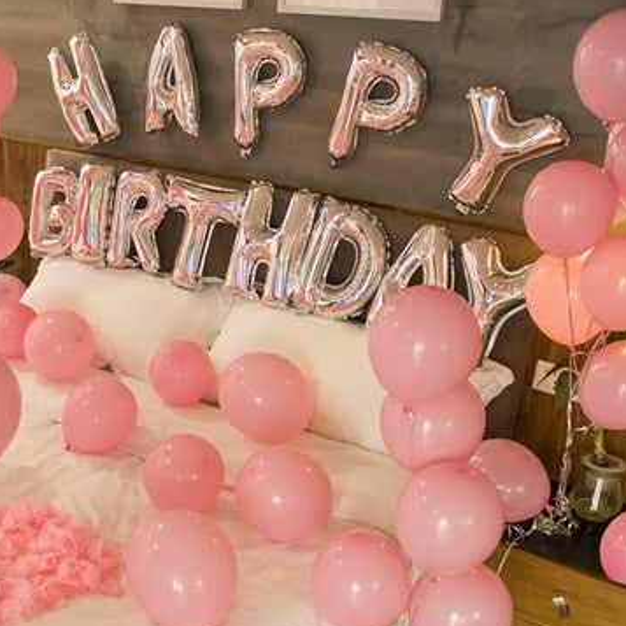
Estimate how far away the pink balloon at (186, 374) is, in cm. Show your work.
Opposite edges: (182, 340), (182, 408)
True size ≈ 18.9 cm
Apparent size = 408 - 340 = 68 px
Focal length ≈ 980 px
Distance from the camera = focal length · true size / apparent size = 980 · 18.9 / 68 = 272.4 cm
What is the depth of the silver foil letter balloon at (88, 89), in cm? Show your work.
Opposite edges: (71, 37), (106, 142)
True size ≈ 36.7 cm
Apparent size = √((106 - 71)² + (142 - 37)²) = 111 px
Distance from the camera = focal length · true size / apparent size = 980 · 36.7 / 111 = 324.0 cm
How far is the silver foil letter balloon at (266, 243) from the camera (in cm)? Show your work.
Opposite edges: (299, 190), (266, 303)
True size ≈ 34.0 cm
Apparent size = √((299 - 266)² + (303 - 190)²) = 118 px
Distance from the camera = focal length · true size / apparent size = 980 · 34.0 / 118 = 282.4 cm
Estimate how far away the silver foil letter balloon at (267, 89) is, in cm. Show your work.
Opposite edges: (251, 29), (250, 155)
True size ≈ 36.1 cm
Apparent size = √((251 - 250)² + (155 - 29)²) = 126 px
Distance from the camera = focal length · true size / apparent size = 980 · 36.1 / 126 = 280.8 cm
